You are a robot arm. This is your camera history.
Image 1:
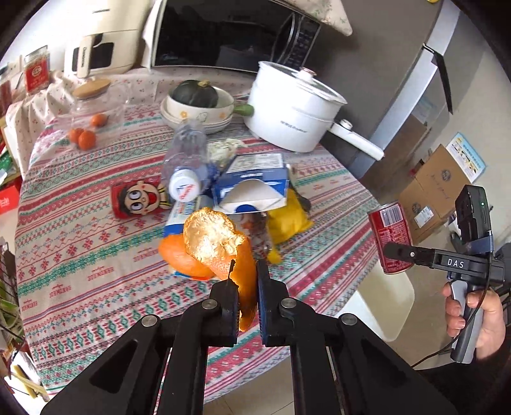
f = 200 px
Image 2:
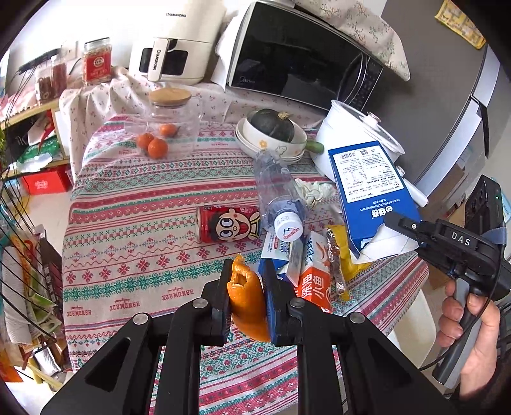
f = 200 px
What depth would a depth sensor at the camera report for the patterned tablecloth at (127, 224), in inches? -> 10.1
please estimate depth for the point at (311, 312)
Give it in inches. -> 2.7
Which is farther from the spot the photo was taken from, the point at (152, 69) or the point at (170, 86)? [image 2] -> point at (170, 86)
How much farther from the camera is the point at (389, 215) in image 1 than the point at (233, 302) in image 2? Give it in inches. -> 4.6
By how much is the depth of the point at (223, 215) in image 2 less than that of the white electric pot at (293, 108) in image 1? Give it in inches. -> 4.5
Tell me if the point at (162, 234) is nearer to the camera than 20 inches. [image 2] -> yes
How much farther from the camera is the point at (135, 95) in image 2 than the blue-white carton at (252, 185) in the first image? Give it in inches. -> 5.8
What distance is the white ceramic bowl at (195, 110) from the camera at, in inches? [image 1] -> 13.3
